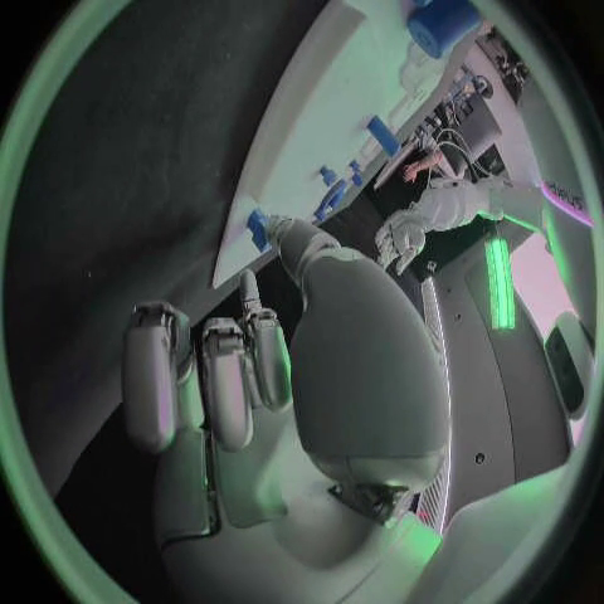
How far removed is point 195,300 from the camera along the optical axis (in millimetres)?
173

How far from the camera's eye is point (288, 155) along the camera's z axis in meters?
0.087

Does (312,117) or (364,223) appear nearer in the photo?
(312,117)

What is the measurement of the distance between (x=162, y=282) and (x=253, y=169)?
0.091m

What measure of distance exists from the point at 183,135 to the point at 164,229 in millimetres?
45

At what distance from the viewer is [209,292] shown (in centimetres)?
19.3

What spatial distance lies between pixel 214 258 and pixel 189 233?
53 millimetres

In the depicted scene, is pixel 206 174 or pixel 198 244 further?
pixel 198 244

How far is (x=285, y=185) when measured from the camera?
11.7 cm

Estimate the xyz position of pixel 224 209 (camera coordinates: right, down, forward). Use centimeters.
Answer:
(-5.2, -5.3, 10.9)

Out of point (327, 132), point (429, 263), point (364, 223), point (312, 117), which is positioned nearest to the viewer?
point (312, 117)

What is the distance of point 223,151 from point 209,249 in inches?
2.90

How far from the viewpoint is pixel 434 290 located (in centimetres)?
208.5

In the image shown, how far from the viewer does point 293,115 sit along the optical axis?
0.065 metres

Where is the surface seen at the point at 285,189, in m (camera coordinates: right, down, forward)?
(-0.010, -0.070, 0.121)

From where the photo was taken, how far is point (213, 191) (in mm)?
87

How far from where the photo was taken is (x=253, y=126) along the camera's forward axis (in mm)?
72

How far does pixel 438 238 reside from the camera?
2.059 meters

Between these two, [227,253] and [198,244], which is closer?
[198,244]

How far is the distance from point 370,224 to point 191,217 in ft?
7.014

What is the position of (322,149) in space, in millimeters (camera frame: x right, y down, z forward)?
(20, -96, 112)

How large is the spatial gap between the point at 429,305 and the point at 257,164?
273.1 cm

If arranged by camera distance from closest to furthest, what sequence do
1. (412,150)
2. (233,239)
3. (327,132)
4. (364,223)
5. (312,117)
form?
1. (312,117)
2. (327,132)
3. (233,239)
4. (412,150)
5. (364,223)
